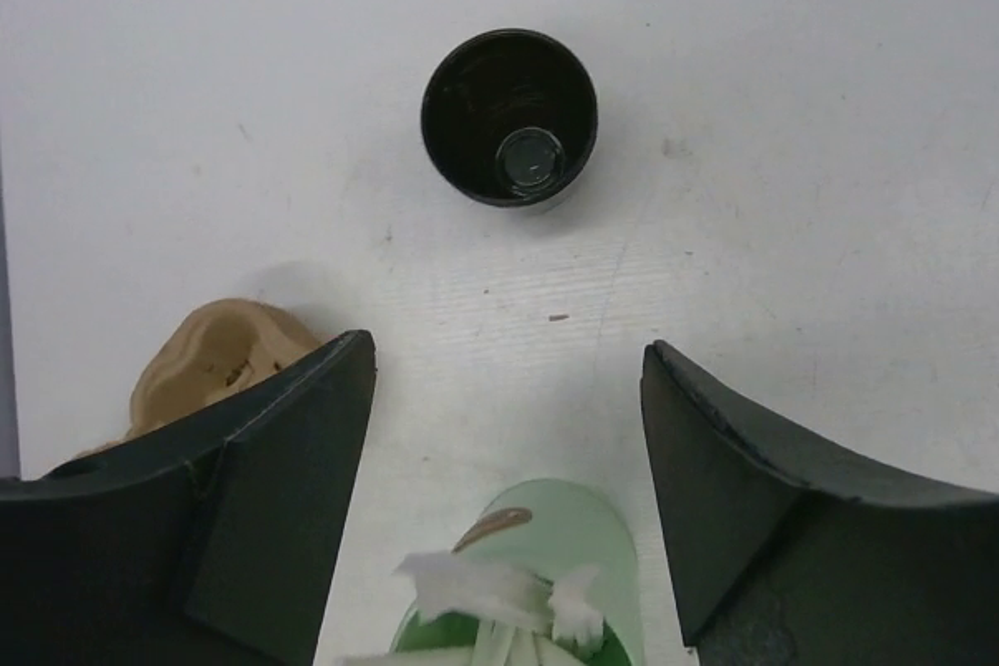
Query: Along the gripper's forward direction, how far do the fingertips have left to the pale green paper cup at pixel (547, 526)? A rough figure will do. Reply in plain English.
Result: The forward offset of the pale green paper cup at pixel (547, 526) from the gripper's fingertips along the tool axis is 23 millimeters.
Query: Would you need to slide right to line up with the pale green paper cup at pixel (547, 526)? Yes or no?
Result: yes
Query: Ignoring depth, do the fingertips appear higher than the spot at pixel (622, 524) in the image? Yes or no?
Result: Yes.
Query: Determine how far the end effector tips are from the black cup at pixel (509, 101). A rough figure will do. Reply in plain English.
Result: From the fingertips, the distance to the black cup at pixel (509, 101) comes to 268 millimeters.
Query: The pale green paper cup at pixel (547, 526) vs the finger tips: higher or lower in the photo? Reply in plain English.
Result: In the photo, the pale green paper cup at pixel (547, 526) appears lower than the finger tips.
